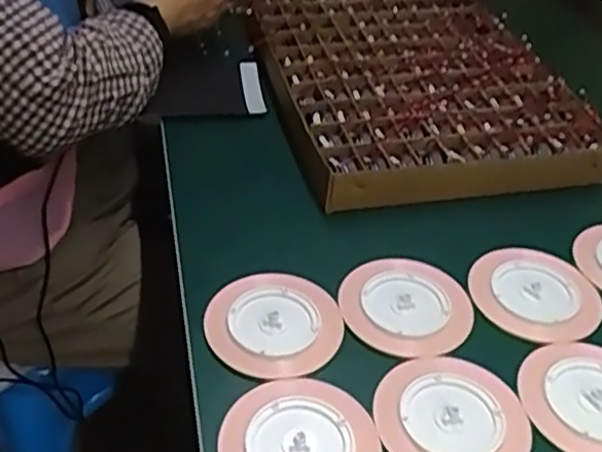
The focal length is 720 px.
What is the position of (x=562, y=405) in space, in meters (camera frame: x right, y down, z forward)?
(0.178, 0.122, 0.501)

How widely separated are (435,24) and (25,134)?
1.745 ft

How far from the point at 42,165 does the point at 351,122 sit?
322 millimetres

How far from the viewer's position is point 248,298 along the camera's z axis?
56.0cm

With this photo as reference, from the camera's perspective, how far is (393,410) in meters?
0.487

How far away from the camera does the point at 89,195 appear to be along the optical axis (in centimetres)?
81.7

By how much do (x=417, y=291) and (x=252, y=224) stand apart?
169 millimetres

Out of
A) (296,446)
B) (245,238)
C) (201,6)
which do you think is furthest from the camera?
(201,6)

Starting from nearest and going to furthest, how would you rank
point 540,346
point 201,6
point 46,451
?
1. point 540,346
2. point 201,6
3. point 46,451

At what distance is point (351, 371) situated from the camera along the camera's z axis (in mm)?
514

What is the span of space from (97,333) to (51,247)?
10.7 centimetres

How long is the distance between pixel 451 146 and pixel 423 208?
0.209 feet

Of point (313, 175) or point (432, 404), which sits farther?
point (313, 175)

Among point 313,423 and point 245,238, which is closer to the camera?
point 313,423

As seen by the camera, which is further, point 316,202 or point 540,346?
point 316,202

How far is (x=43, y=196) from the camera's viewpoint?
29.80 inches

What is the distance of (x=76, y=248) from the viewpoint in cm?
77.9

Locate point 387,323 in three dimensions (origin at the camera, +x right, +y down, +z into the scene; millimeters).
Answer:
(66, 74, 554)

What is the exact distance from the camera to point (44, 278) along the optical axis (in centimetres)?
77.6

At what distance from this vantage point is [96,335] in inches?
31.28

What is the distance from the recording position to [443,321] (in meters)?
0.558

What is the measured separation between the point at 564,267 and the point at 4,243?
0.541 meters

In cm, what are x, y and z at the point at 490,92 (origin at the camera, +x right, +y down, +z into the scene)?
(20.0, -14.1, 77.0)
